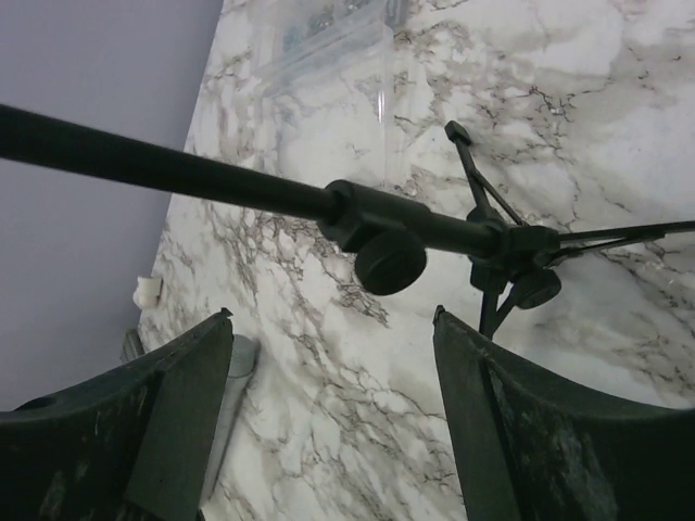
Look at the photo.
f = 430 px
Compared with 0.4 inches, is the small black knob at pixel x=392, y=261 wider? yep
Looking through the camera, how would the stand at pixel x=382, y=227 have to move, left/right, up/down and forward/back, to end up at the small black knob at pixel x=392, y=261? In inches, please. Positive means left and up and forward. (-0.1, -0.4, -0.3)
